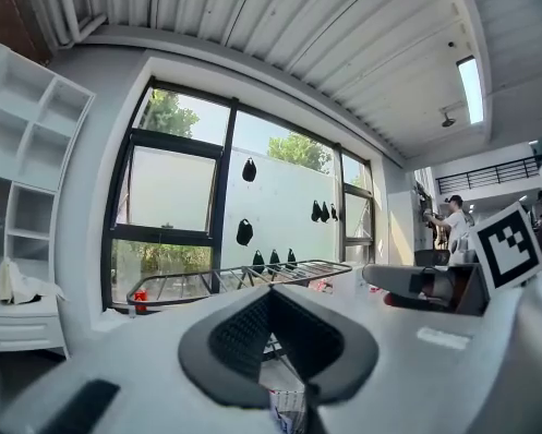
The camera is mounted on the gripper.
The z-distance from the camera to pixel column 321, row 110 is 1.76 m.
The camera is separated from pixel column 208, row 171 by 1.49 m.
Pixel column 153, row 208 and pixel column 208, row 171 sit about 0.62 m from each other.
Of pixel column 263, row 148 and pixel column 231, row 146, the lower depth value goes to pixel column 231, row 146.
